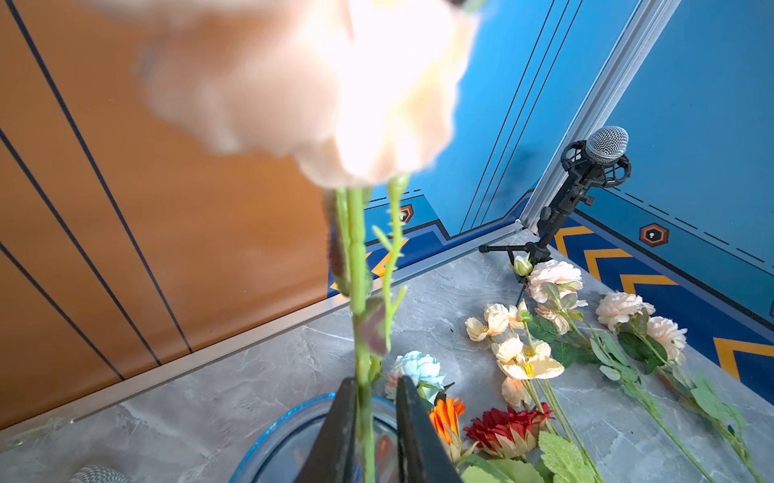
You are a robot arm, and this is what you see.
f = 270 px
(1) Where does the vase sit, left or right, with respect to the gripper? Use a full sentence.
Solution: With the gripper as reference, the vase sits to the left.
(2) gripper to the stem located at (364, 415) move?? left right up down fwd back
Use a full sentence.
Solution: Getting the fingertips onto the stem located at (364, 415) requires moving 0.2 inches to the left, 0.3 inches down and 0.2 inches back.
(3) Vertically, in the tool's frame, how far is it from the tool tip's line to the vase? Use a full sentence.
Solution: On the wrist cam picture, the vase is away from where the fingers aim, vertically, by 1.9 inches down.
